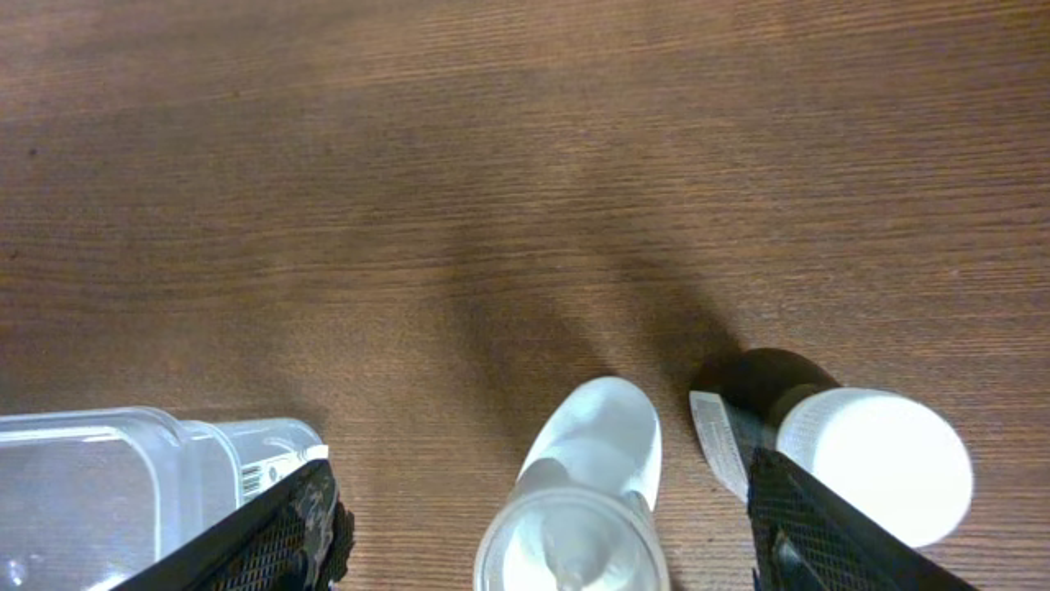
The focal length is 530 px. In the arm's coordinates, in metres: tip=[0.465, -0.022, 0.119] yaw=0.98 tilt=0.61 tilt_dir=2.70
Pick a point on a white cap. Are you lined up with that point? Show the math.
White cap: at (862, 460)
Where the gripper would land if lowered vertically: (519, 489)
Gap right in the image ≈ 0.066 m
Gap up in the image ≈ 0.004 m
Image right, in the arm's axes = (cos(yaw), sin(yaw)) = (cos(0.98), sin(0.98)) = (0.557, 0.830)
Image up, in the arm's axes = (-sin(yaw), cos(yaw)) = (-0.830, 0.557)
Move = gap right × image right + gap up × image up = 0.066 × (0.557, 0.830) + 0.004 × (-0.830, 0.557) = (0.033, 0.057) m
Target = tip + move = (0.465, -0.022) + (0.033, 0.057) = (0.498, 0.035) m
Length of the move = √(0.033² + 0.057²) = 0.066 m
Lined up (within 0.02 m)? 0.066 ≥ 0.02, so no
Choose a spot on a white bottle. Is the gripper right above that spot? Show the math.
White bottle: at (583, 483)
Where the gripper would land if lowered vertically: (519, 489)
Gap right in the image ≈ 0.011 m
Gap up in the image ≈ 0.002 m
Image right, in the arm's axes = (cos(yaw), sin(yaw)) = (cos(0.98), sin(0.98)) = (0.557, 0.830)
Image up, in the arm's axes = (-sin(yaw), cos(yaw)) = (-0.830, 0.557)
Move = gap right × image right + gap up × image up = 0.011 × (0.557, 0.830) + 0.002 × (-0.830, 0.557) = (0.004, 0.010) m
Target = tip + move = (0.465, -0.022) + (0.004, 0.010) = (0.469, -0.012) m
Length of the move = √(0.004² + 0.010²) = 0.011 m
Lined up (within 0.02 m)? 0.011 < 0.02, so yes
